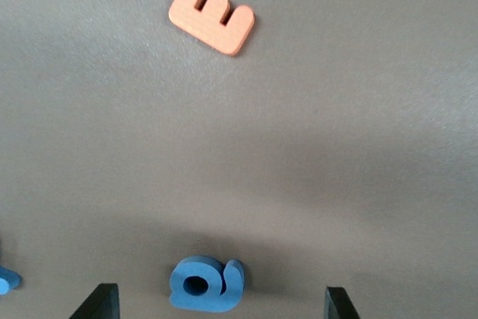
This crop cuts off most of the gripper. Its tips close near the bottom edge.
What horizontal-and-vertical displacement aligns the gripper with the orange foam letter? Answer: Move 0.6 cm left and 11.8 cm up.
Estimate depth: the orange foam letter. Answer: I'd estimate 15.3 cm.
